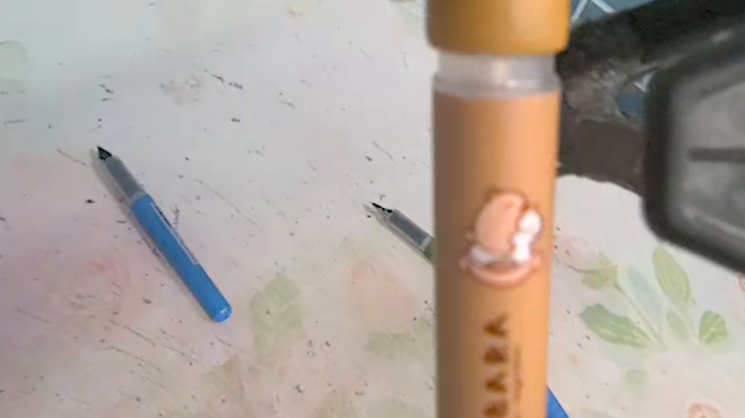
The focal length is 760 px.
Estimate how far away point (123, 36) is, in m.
0.505
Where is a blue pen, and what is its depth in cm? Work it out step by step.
Pixel: (153, 221)
Edges: (98, 148), (225, 320)
Apparent size = sqrt((225 - 98)^2 + (320 - 148)^2) = 214 px
Actual size ≈ 12.2 cm
Depth = focal length * actual size / apparent size = 760 * 12.2 / 214 = 43.3 cm
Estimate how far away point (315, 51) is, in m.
0.580
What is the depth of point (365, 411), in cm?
39.4
